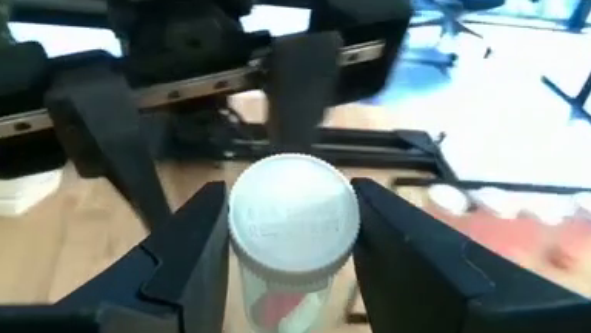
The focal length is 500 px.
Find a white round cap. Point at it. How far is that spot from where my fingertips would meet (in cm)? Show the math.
Where the fingertips would meet: at (296, 199), depth: about 10.9 cm
White round cap: at (293, 216), depth: about 9.4 cm
Forward = object depth - fingertip depth = 9.4 - 10.9 = -1.5 cm
Right of the fingertips: about -0.2 cm
Down from the fingertips: about 0.1 cm
Distance = sqrt(forward^2 + right^2 + down^2) = sqrt((-1.5)^2 + (-0.2)^2 + 0.1^2) = 1.5 cm
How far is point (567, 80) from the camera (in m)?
3.208
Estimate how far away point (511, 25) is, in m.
3.743
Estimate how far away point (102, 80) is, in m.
0.188
